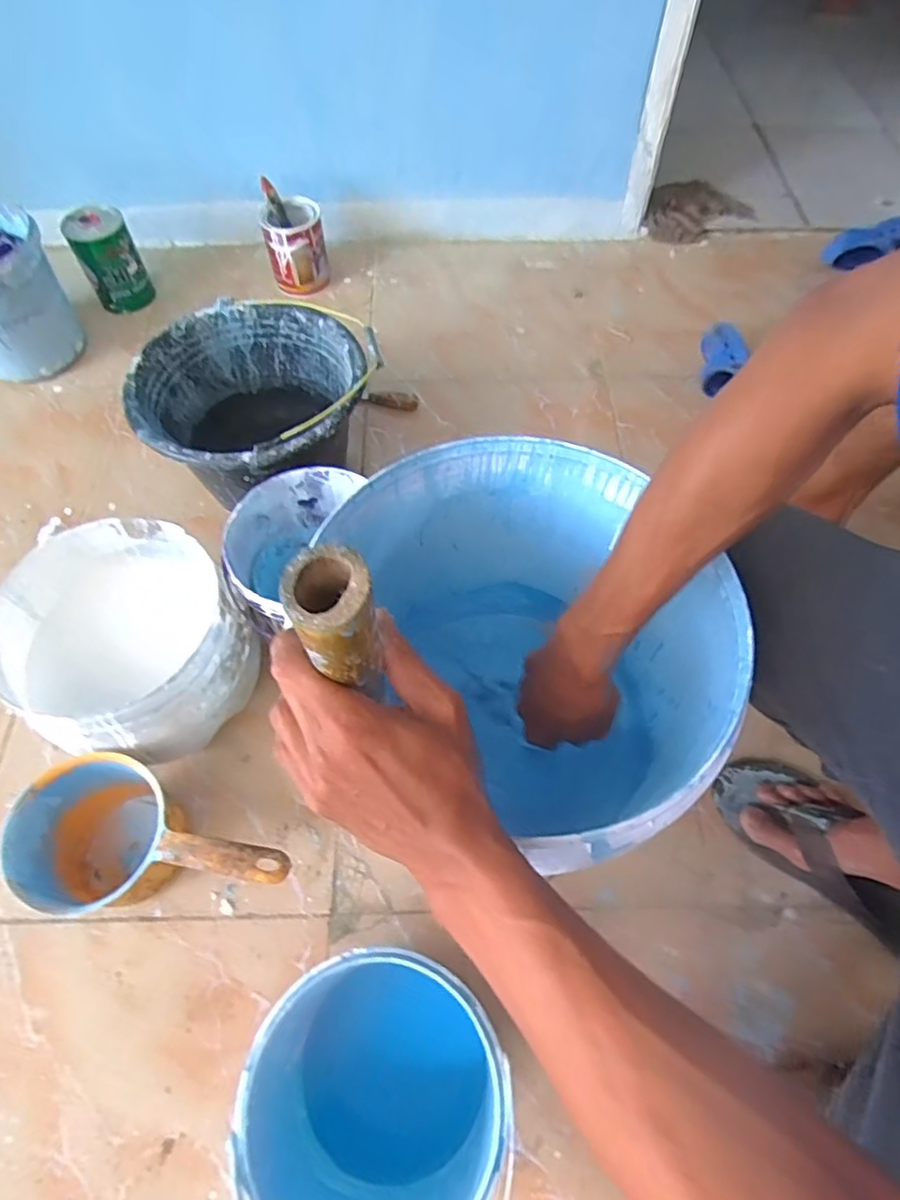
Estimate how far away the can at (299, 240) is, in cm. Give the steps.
Opposite edges: (287, 198), (303, 296)
Physical size ≈ 18.1 cm
Size in the image = √((303 - 287)² + (296 - 198)²) = 99 px
Focal length ≈ 620 px
Depth = focal length × physical size / size in the image = 620 × 18.1 / 99 = 113.4 cm
